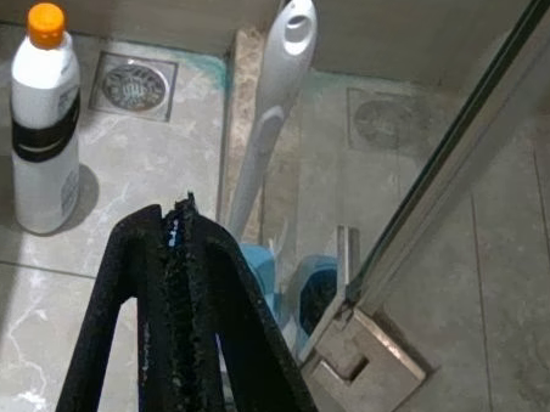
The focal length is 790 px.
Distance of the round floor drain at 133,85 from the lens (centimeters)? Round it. About 96 centimeters
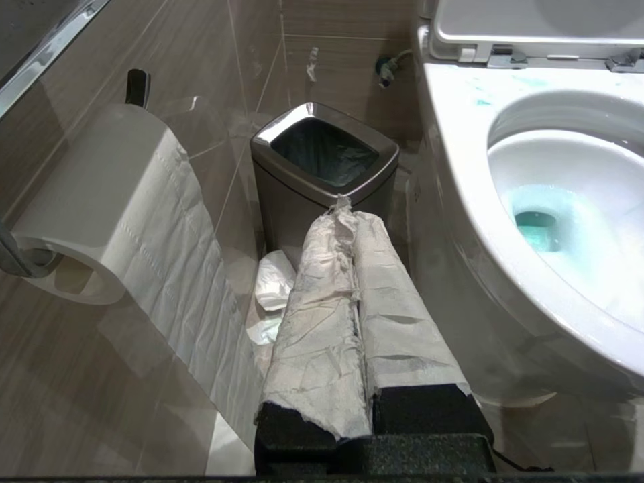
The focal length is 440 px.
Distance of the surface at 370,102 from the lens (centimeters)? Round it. About 111 centimeters
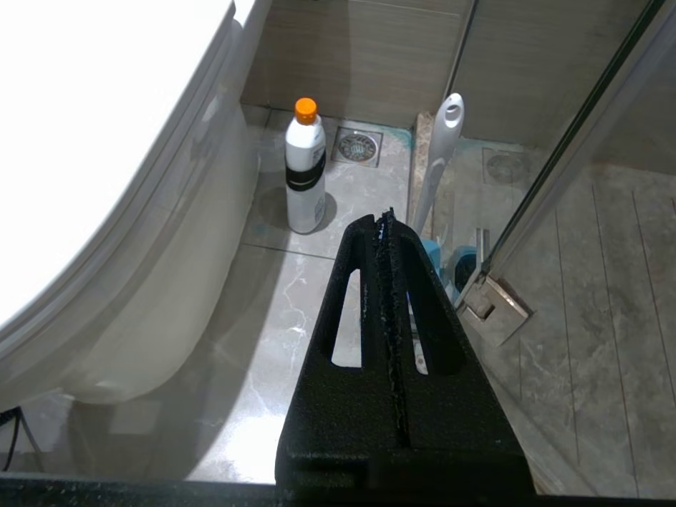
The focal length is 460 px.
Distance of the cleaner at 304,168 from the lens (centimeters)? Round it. About 70 centimeters
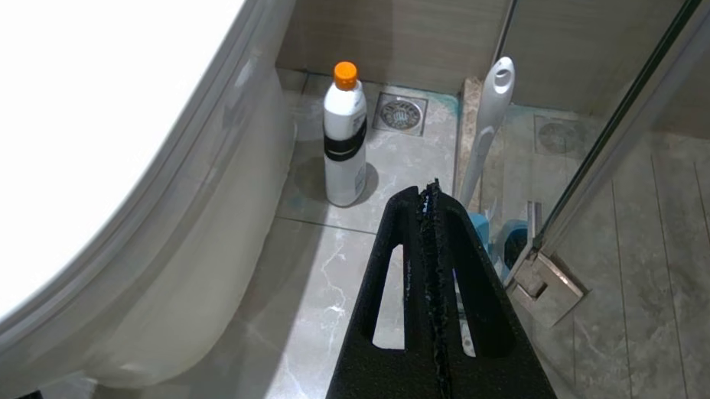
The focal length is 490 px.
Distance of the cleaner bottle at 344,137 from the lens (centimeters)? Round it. About 71 centimeters
